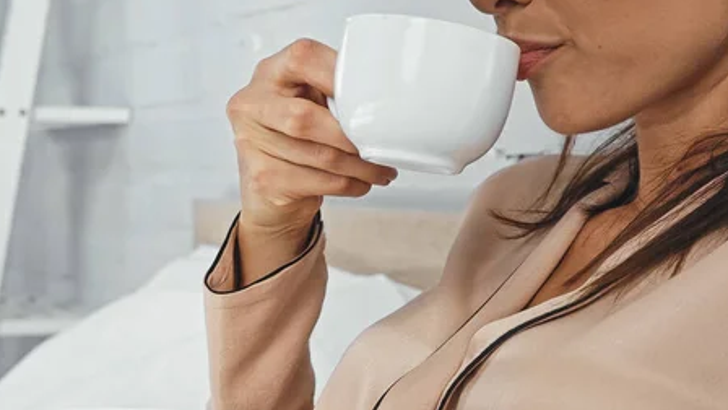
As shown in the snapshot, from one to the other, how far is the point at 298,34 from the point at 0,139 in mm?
643

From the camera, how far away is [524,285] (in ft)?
2.91

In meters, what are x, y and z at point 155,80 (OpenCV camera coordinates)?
(-0.36, -0.21, 2.28)

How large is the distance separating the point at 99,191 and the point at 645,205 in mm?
1791

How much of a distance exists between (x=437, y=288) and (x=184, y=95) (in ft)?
4.07

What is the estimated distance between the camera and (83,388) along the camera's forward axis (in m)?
1.48

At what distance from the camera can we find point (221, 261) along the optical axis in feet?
3.39

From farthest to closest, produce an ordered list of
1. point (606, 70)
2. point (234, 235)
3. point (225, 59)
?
point (225, 59), point (234, 235), point (606, 70)

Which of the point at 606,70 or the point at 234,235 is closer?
the point at 606,70

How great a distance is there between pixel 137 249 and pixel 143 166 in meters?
0.15

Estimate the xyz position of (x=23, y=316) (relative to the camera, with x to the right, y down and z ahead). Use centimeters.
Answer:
(-59, 19, 234)

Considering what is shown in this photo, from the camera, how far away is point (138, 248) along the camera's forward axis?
2360 mm

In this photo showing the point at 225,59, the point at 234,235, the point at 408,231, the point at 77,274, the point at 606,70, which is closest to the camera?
the point at 606,70

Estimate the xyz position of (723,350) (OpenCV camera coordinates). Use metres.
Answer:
(0.18, 0.07, 0.68)

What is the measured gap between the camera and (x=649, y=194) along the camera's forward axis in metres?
0.90

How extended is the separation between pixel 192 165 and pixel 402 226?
72cm

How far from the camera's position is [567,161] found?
1045mm

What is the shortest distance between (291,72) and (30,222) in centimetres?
217

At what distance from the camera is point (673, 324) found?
704mm

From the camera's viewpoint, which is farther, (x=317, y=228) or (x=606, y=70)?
(x=317, y=228)

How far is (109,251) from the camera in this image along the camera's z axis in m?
2.50

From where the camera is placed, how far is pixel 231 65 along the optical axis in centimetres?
202

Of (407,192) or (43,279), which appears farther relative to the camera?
(43,279)
